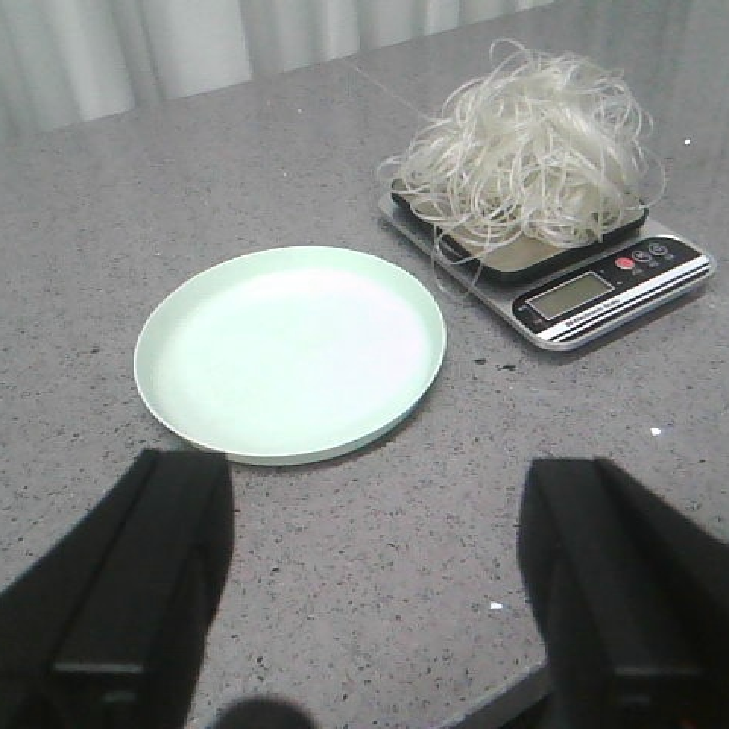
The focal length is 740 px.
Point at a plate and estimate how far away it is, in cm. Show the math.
Pixel: (287, 356)
Endpoints: (134, 355), (442, 355)
Apparent size = 442 - 134 = 308 px
Real size: about 17.8 cm
Distance = focal length * real size / apparent size = 740 * 17.8 / 308 = 42.8 cm
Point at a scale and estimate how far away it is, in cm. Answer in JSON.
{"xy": [561, 296], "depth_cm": 45.8}
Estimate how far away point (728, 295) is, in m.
0.49
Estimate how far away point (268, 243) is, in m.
0.55
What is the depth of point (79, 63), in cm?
70.0
